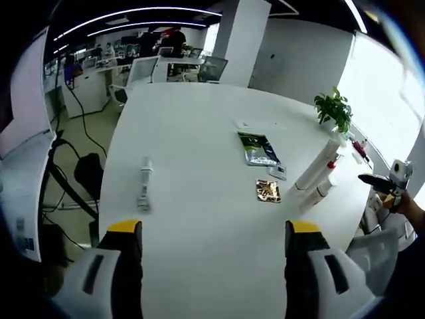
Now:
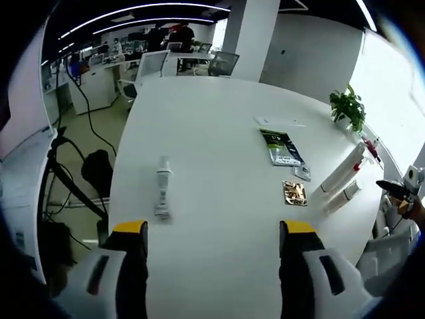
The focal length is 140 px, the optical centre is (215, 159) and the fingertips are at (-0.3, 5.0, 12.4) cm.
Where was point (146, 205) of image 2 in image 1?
[130, 199]
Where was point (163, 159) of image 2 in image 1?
[146, 159]
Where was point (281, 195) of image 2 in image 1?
[254, 193]
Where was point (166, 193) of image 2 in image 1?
[147, 187]
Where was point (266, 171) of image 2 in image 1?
[241, 171]
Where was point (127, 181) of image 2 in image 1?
[116, 179]
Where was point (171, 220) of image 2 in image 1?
[151, 211]
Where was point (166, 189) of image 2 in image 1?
[147, 184]
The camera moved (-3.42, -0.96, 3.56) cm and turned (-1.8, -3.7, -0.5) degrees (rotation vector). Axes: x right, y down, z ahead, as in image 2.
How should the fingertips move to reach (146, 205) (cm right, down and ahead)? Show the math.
In image 1: (130, 199)
Lens distortion: too large to triangulate
Estimated depth ≈ 22.2 cm
Right of the camera ≈ -12.4 cm
Down from the camera ≈ 8.2 cm
Offset = (right, down, depth) - fingertips = (-12.4, 8.2, 22.2) - (-0.3, 5.0, 12.4) = (-12.1, 3.2, 9.8) cm
If I closed now, would that point be between the fingertips? no
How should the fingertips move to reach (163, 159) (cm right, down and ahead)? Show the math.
In image 1: (146, 159)
Lens distortion: small
With the camera's turn undone = (146, 159) rotated by (1.8, 3.7, 0.5) degrees = (157, 154)
Shift in x = 157 - 163 = -6 px, too small to triangulate
Estimated depth ≈ 26.6 cm
Right of the camera ≈ -10.4 cm
Down from the camera ≈ -0.1 cm
Offset = (right, down, depth) - fingertips = (-10.4, -0.1, 26.6) - (-0.3, 5.0, 12.4) = (-10.1, -5.1, 14.2) cm
If I closed now, would that point be between the fingertips? no
